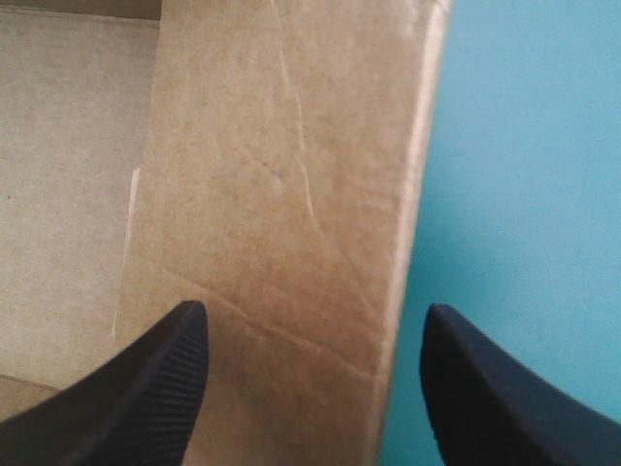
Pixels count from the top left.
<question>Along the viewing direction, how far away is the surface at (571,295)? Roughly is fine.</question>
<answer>Approx. 19cm.</answer>
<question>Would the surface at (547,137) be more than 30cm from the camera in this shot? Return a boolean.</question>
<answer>False</answer>
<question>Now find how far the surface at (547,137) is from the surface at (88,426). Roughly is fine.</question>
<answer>Approx. 18cm.</answer>
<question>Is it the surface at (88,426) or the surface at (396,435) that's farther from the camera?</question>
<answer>The surface at (396,435).</answer>
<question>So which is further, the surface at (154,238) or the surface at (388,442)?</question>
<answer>The surface at (388,442).</answer>
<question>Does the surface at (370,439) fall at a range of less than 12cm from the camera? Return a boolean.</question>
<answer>True</answer>
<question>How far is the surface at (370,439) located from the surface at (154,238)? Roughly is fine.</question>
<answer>Approx. 9cm.</answer>
